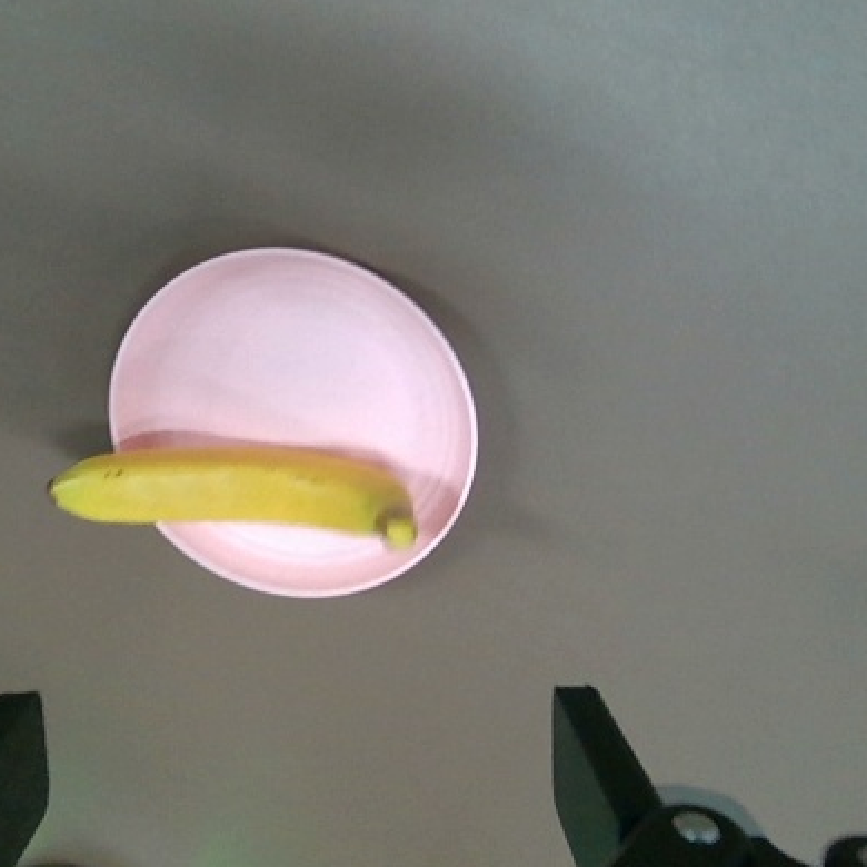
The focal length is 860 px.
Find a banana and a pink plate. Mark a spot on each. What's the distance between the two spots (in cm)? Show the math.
Banana: at (265, 485), depth ≈ 43.8 cm
Pink plate: at (278, 347), depth ≈ 44.7 cm
Difference across the image ≈ 7.1 cm
Depth difference = 44.7 - 43.8 = 0.9 cm
Total distance = √(difference across the image² + depth difference²) = √(7.1² + 0.9²) = 7.2 cm
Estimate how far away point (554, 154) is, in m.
0.398
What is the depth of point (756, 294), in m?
0.403
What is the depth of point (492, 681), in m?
0.504
